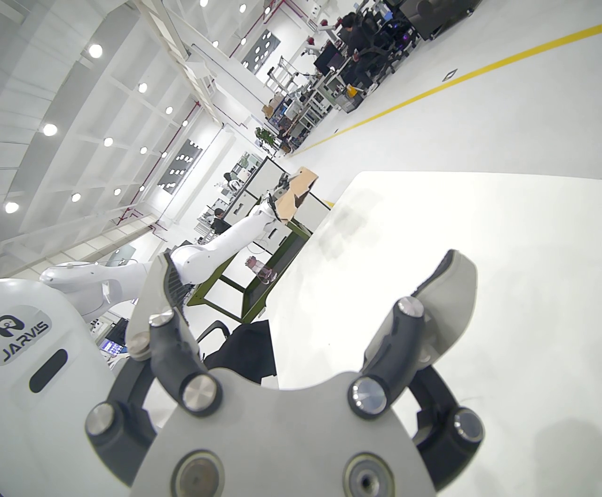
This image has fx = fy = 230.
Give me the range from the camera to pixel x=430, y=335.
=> around 0.07 metres
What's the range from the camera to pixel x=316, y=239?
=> around 0.80 metres
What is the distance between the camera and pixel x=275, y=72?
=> around 6.28 metres
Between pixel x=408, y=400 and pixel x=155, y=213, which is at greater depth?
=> pixel x=155, y=213
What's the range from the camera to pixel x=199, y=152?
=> around 6.51 metres
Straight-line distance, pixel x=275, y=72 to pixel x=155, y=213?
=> around 5.28 metres
